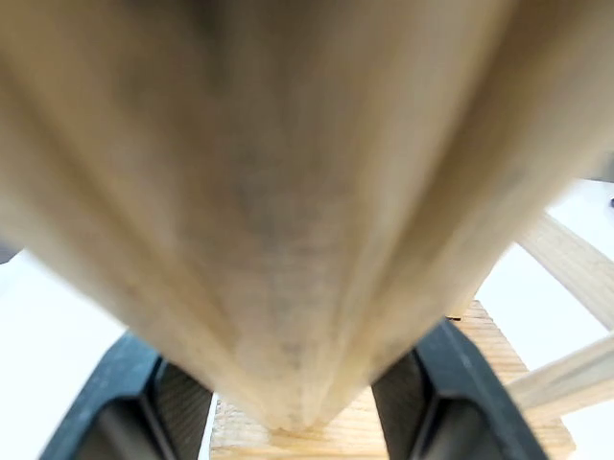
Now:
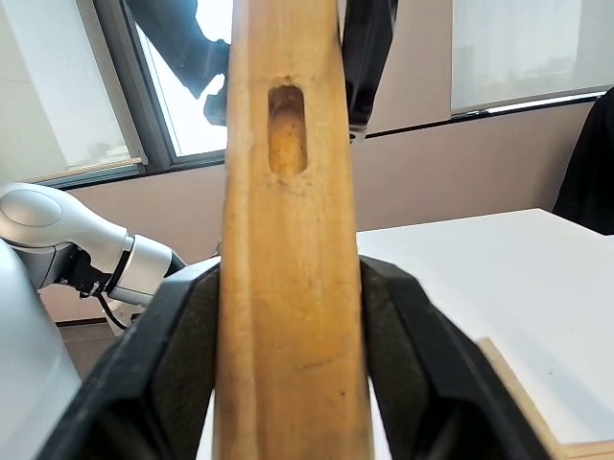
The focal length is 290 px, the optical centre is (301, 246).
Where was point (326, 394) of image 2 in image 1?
moved
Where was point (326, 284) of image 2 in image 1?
moved
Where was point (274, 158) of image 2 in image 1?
moved
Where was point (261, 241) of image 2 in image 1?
moved
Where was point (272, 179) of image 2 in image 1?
moved
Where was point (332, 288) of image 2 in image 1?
moved
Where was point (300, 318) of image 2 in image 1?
moved
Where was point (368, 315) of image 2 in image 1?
on the gripper
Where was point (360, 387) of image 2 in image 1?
moved
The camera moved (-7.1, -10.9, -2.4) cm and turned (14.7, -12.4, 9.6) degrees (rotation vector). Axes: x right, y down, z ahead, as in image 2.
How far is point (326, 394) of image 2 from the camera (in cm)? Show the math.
Same point in image 1: it moved, so can't triangulate
Estimated depth: about 7.1 cm
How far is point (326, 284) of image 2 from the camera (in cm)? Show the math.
Same point in image 1: it moved, so can't triangulate
Estimated depth: about 7.7 cm
